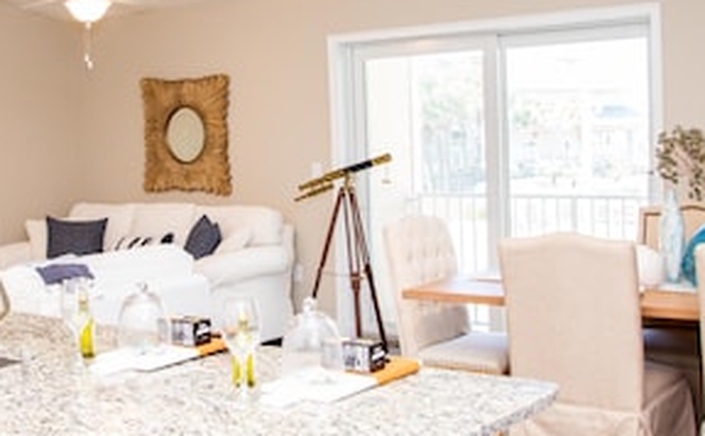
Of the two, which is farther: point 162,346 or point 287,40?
point 287,40

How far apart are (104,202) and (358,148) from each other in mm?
2385

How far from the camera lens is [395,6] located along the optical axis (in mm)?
6526

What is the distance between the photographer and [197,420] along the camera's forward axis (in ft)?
6.46

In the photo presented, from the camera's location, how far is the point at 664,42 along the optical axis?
5654mm

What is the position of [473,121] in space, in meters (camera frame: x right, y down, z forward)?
(0.73, -0.59, 6.46)

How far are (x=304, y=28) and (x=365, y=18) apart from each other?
0.50 metres

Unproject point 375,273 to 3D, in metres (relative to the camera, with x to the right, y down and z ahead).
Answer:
(0.15, 0.37, 7.03)

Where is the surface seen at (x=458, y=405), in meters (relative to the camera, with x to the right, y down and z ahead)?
(0.20, 0.36, 2.06)

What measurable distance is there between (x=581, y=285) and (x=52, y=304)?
237 cm

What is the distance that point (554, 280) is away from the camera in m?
3.66

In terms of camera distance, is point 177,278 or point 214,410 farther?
point 177,278

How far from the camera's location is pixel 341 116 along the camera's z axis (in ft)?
22.5

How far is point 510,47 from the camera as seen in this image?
630cm

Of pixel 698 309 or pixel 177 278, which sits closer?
pixel 698 309

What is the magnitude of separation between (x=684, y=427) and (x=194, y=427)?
8.56ft

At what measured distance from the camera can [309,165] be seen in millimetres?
7012

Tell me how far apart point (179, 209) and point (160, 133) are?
750 mm

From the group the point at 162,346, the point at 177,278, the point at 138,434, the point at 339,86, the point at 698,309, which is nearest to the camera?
the point at 138,434

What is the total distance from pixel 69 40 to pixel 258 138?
206 centimetres

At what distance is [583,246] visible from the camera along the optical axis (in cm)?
359

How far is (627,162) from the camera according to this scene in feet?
19.7

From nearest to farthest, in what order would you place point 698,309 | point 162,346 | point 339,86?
1. point 162,346
2. point 698,309
3. point 339,86
